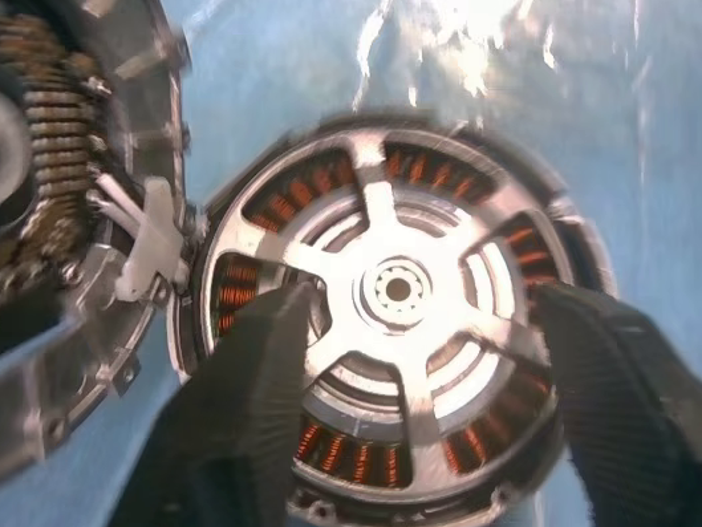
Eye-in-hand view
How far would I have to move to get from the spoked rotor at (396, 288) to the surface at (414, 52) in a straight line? 0.124 m
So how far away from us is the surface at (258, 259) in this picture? 0.128 m
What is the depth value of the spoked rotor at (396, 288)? 0.127 m
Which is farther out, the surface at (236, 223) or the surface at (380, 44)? The surface at (380, 44)
